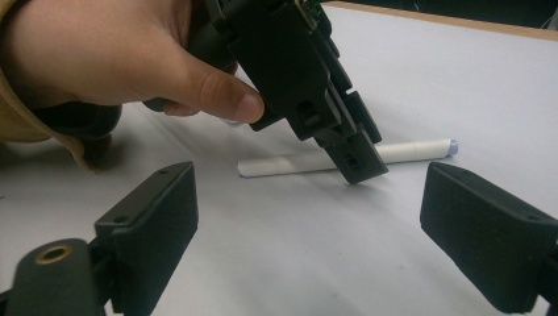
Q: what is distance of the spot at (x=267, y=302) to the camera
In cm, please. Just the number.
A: 13.2
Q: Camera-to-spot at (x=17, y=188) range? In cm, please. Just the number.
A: 21.3
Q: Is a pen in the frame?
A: yes
